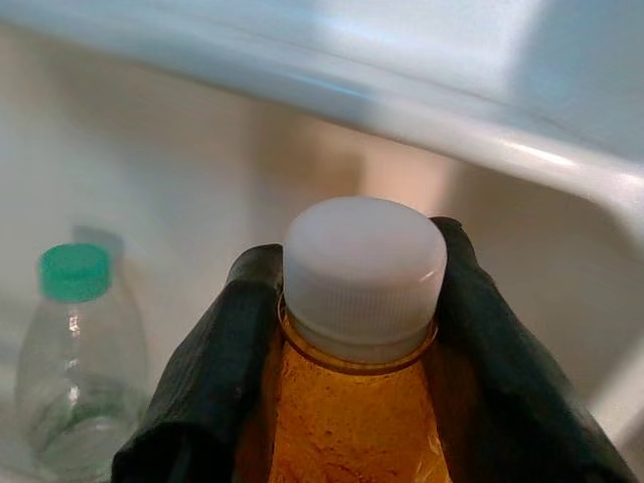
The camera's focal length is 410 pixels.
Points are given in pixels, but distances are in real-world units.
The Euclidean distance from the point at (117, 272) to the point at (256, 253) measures 0.138 meters.
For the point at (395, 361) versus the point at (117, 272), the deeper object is the point at (117, 272).
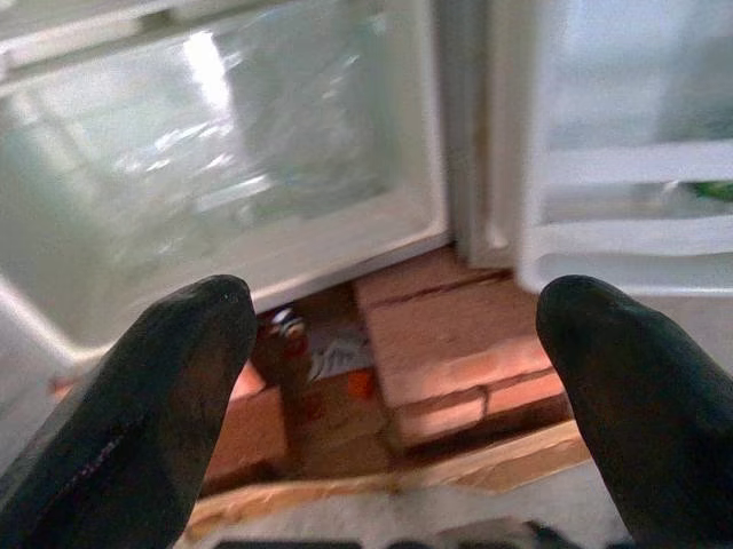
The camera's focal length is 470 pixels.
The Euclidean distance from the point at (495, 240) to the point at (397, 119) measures 0.150 meters.
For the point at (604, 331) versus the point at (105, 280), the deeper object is the point at (105, 280).
